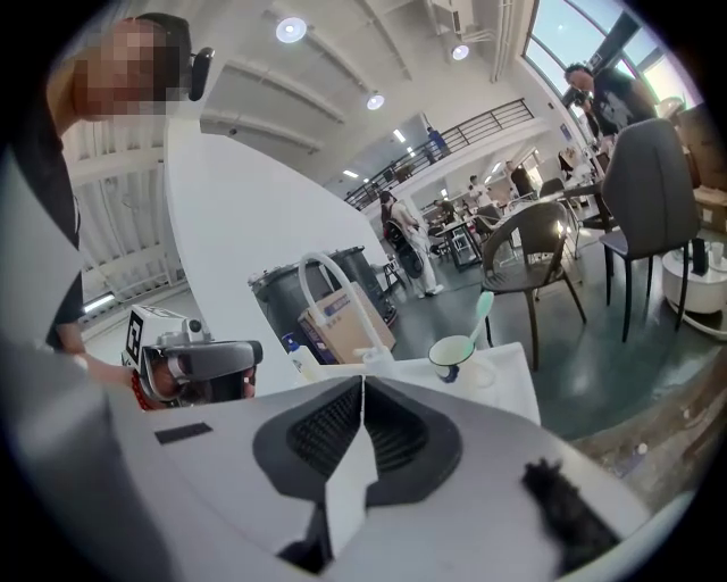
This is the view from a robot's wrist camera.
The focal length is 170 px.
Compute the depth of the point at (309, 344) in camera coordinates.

I'd say 1112 mm.

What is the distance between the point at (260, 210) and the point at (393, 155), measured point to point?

My estimate is 5788 mm.

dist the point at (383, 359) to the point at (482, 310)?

It comes to 194 mm.

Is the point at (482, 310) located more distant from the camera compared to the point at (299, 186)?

no

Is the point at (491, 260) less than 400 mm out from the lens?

no

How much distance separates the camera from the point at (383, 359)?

The camera is 313 mm from the point at (383, 359).

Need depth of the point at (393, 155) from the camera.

5235 mm from the camera.

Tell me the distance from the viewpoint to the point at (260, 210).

Estimated at 1750 mm.

